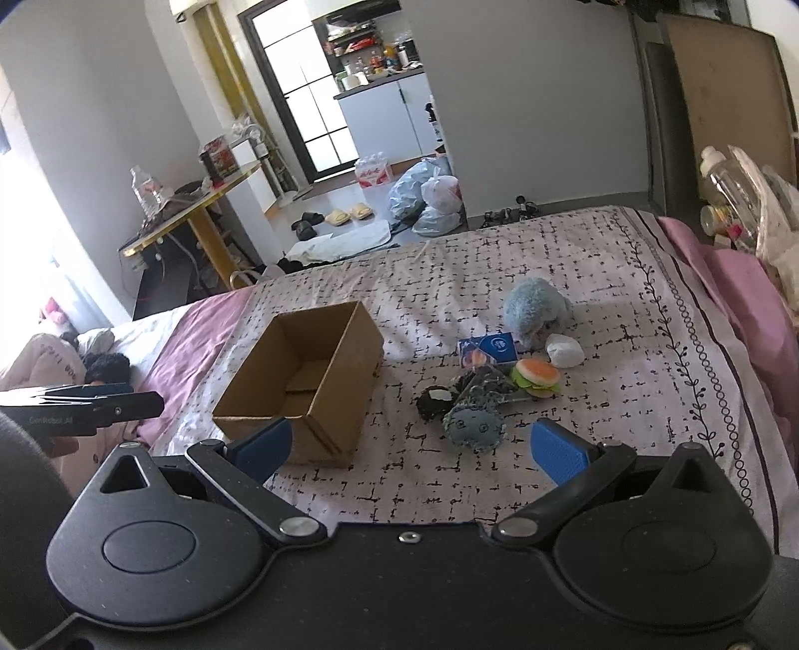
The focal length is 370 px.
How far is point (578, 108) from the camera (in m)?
1.279
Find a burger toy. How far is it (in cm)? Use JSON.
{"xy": [536, 378], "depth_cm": 39.4}
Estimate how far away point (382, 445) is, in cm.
43.1
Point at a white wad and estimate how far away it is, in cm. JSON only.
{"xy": [564, 350], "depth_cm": 42.8}
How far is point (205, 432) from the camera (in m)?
0.546
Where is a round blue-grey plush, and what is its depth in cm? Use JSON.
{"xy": [474, 425], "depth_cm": 37.7}
